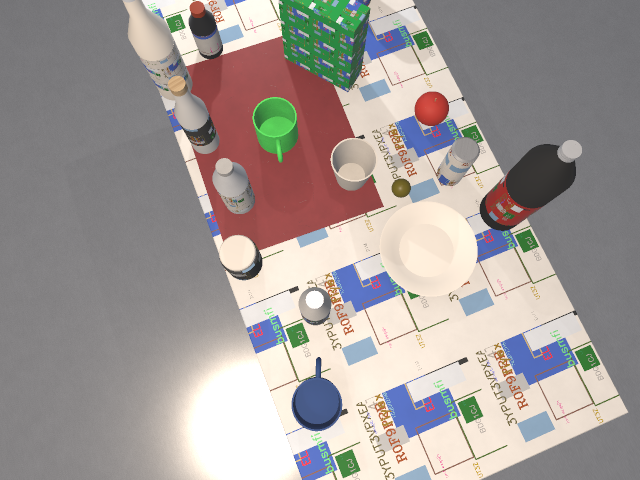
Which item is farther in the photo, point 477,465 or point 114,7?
point 114,7

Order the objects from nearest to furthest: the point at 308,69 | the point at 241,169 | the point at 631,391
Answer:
the point at 241,169
the point at 308,69
the point at 631,391

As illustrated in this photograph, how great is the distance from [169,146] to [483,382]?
56.93 inches

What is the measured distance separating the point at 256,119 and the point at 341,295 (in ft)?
1.316

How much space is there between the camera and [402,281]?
1013mm

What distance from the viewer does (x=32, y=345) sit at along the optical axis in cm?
176.5

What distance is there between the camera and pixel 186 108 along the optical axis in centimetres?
93.1

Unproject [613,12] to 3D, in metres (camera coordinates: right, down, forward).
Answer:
(1.194, -0.925, 2.085)

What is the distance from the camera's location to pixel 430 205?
3.438 feet

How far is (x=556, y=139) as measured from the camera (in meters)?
1.951

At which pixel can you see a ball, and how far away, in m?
[401, 188], 1.040 m

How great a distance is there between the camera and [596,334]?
1776 millimetres

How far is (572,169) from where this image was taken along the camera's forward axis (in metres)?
0.804

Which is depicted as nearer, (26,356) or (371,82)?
(371,82)

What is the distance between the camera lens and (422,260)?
3.409 feet

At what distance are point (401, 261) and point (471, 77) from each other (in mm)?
1266

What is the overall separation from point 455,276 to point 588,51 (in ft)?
5.040

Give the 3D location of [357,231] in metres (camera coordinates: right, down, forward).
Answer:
(0.077, -0.018, 1.057)
